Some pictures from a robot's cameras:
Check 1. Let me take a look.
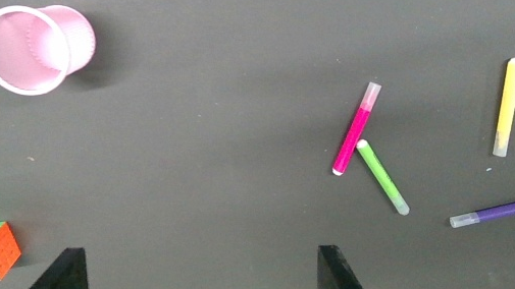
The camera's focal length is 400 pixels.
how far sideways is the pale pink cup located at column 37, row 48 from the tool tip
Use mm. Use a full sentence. The side offset from the fingertips to the pale pink cup located at column 37, row 48 works out to 226 mm to the left.
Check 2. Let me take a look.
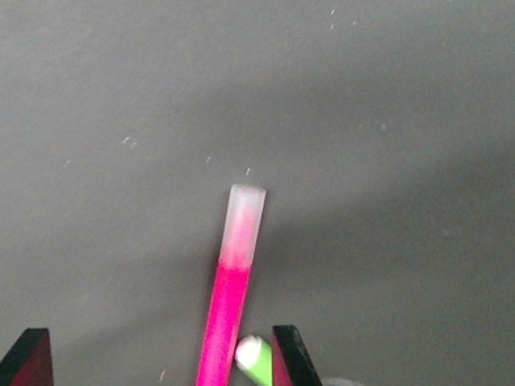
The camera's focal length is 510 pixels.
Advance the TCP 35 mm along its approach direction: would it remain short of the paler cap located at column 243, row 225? Yes.
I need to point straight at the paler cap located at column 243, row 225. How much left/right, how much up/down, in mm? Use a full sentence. In its own frame, the gripper should go toward the paler cap located at column 243, row 225 by 32 mm to the right and 35 mm up.
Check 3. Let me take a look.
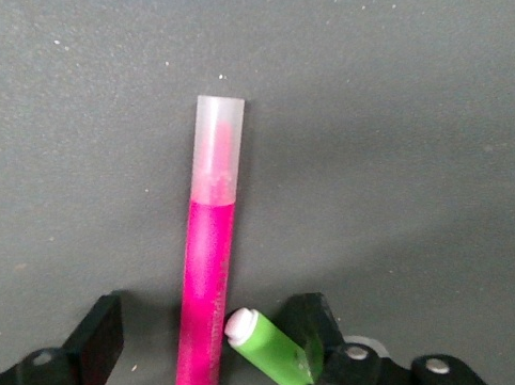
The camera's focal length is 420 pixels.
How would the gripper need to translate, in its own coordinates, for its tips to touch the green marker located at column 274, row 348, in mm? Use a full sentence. To bring the fingertips to the green marker located at column 274, row 348, the gripper must move 23 mm to the right, 1 mm down and 13 mm back.
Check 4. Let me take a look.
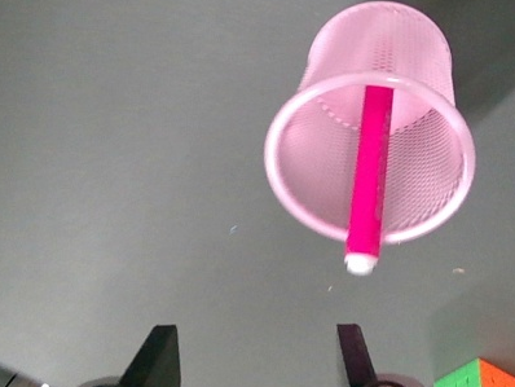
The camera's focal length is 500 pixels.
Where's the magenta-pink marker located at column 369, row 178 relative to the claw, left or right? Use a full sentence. Relative to my fingers, the magenta-pink marker located at column 369, row 178 is on my right.
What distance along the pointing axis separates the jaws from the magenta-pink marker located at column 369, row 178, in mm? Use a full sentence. The fingertips would draw level with the magenta-pink marker located at column 369, row 178 after a forward move of 75 mm.
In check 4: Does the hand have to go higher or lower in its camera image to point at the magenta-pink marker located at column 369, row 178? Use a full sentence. Pointing the TCP at the magenta-pink marker located at column 369, row 178 means moving it in the image up.
